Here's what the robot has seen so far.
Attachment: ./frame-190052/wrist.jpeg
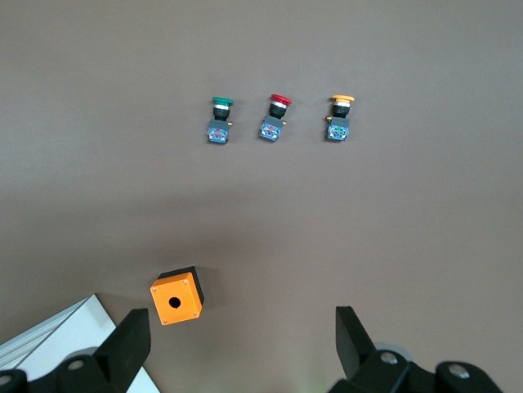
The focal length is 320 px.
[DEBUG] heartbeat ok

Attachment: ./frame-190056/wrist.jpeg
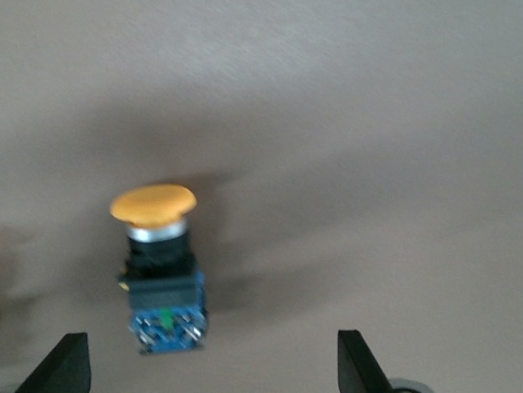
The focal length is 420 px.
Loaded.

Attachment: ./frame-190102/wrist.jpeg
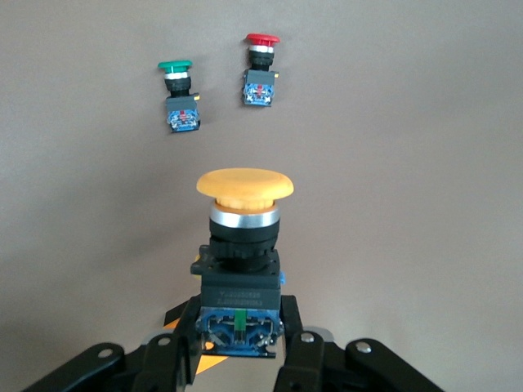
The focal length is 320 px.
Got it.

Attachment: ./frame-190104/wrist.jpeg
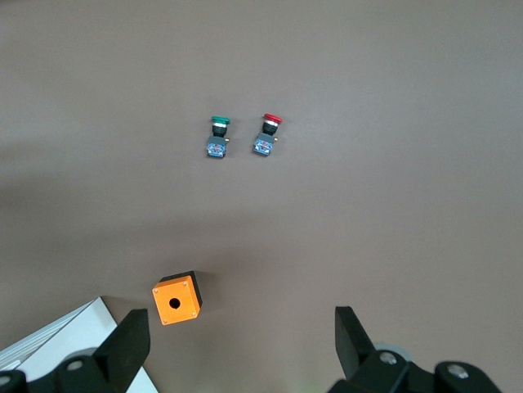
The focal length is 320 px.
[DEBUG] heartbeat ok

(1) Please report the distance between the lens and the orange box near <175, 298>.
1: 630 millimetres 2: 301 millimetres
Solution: 1
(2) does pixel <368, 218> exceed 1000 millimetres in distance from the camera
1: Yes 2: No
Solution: 2
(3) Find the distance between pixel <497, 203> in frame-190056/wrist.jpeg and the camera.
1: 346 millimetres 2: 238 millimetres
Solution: 2
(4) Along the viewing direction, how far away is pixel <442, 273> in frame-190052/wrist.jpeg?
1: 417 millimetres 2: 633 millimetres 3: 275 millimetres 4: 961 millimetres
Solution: 2
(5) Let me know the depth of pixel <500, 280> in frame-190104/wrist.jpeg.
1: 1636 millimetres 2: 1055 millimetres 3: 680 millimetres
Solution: 3
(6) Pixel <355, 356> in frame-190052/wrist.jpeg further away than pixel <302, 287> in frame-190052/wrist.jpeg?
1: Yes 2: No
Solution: 2
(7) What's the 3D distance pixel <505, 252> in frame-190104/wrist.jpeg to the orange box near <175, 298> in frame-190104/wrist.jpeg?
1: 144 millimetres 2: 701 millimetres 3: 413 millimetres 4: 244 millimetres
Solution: 2
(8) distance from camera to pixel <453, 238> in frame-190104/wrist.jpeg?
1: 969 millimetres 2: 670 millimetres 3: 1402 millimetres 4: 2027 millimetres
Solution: 2
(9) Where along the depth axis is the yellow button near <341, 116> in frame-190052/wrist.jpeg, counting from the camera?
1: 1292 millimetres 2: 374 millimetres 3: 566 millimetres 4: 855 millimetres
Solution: 3
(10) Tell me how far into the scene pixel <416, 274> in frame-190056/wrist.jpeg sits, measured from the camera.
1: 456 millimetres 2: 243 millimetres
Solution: 2
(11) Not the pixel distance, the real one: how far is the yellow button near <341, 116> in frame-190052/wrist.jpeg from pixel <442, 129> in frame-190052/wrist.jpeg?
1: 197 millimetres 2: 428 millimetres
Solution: 1
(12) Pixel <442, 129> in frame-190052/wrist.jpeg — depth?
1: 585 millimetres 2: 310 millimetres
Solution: 1
